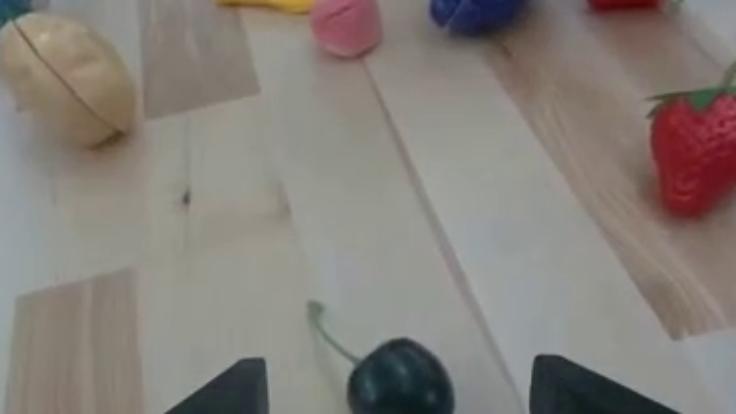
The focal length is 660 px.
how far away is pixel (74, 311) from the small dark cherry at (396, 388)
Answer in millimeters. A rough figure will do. 107 mm
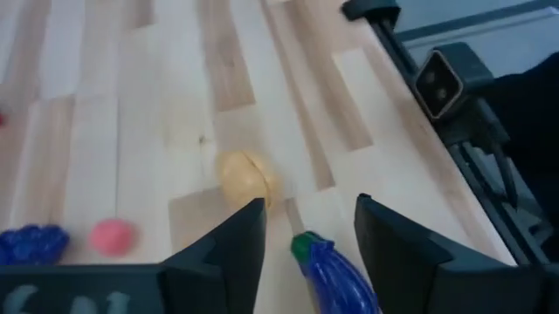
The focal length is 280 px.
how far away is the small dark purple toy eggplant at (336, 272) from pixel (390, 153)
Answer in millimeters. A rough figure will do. 115 mm
